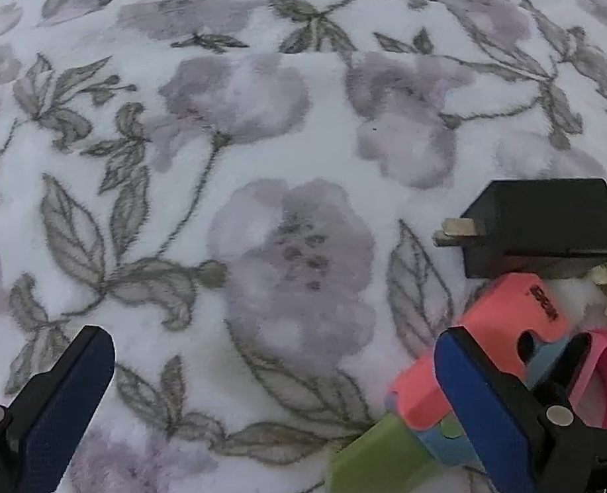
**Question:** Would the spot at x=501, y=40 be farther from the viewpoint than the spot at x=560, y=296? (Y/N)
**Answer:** Y

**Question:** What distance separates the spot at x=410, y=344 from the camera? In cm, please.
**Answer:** 14.4 centimeters

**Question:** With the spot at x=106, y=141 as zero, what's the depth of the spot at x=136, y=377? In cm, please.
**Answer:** -2.6 centimeters

